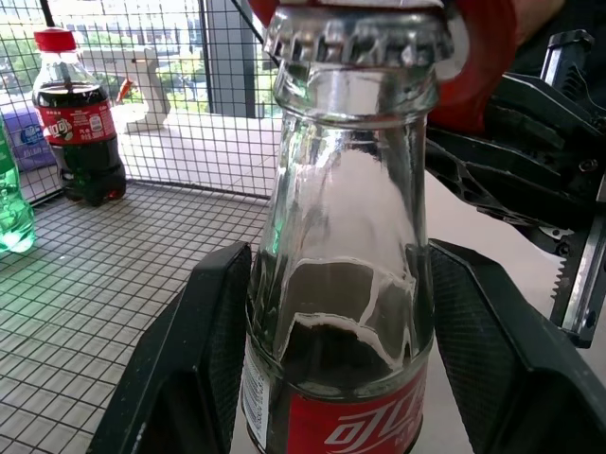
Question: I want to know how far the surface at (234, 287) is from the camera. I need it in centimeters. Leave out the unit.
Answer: 8

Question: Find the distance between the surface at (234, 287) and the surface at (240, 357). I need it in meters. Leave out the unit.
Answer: 0.02

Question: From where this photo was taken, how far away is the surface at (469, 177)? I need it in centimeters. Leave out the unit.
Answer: 11

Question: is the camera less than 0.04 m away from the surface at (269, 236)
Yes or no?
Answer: no

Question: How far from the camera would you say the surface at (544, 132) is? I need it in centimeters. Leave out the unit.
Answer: 11

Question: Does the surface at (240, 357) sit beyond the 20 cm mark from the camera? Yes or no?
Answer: no

